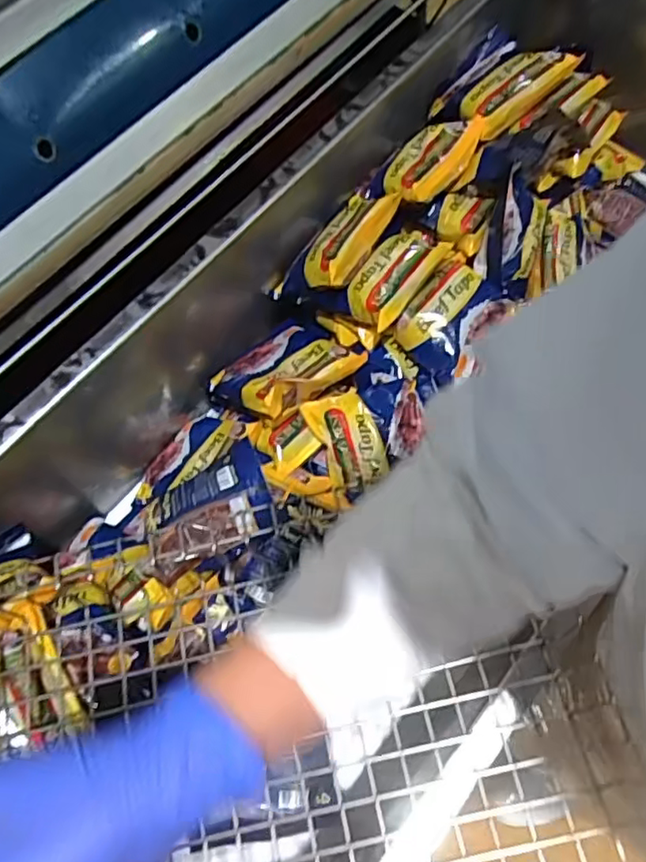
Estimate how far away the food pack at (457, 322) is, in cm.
71.3
